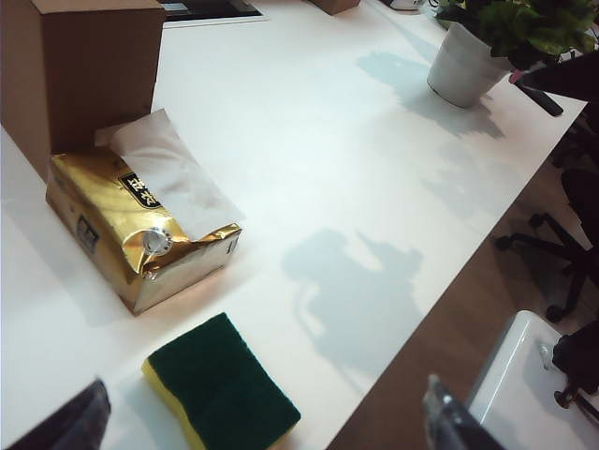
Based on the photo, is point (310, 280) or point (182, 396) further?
point (310, 280)

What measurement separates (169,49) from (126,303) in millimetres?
413

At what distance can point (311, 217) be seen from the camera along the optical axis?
50.2 cm

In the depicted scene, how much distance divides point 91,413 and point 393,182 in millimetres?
571

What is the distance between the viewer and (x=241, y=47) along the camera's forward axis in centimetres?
69.2

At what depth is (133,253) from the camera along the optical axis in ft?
1.04

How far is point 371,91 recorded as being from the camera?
783 mm

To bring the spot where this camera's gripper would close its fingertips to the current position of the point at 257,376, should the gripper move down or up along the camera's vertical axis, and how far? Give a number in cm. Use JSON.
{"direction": "down", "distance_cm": 7.6}

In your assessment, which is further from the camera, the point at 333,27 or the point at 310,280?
the point at 333,27

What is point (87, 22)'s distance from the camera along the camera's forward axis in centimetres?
28.9

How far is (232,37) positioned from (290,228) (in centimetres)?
40.0

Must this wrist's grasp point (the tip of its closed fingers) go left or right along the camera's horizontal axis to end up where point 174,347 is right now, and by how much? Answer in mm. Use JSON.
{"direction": "left", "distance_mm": 88}

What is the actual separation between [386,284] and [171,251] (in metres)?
0.25

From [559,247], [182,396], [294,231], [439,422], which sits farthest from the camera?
[559,247]

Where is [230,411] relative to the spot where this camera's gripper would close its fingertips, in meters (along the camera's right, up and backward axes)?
(-0.044, -0.091, -0.203)

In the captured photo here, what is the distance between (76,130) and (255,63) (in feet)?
1.28

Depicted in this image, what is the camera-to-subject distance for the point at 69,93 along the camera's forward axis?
31.9 cm

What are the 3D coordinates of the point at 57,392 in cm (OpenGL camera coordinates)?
(-17.0, -11.3, -29.0)

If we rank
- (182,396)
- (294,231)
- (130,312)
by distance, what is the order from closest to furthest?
(182,396) → (130,312) → (294,231)

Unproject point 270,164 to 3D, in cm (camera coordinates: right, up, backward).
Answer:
(-4.7, 7.8, -53.4)

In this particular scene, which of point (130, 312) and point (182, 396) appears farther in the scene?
point (130, 312)

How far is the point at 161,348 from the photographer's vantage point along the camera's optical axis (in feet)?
1.00

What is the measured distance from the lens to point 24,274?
33.1 centimetres

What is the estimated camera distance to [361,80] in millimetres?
798

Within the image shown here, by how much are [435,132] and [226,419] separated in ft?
2.11

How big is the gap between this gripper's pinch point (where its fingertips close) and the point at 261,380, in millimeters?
240

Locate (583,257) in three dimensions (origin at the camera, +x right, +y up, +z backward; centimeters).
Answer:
(131.1, -14.8, -202.8)
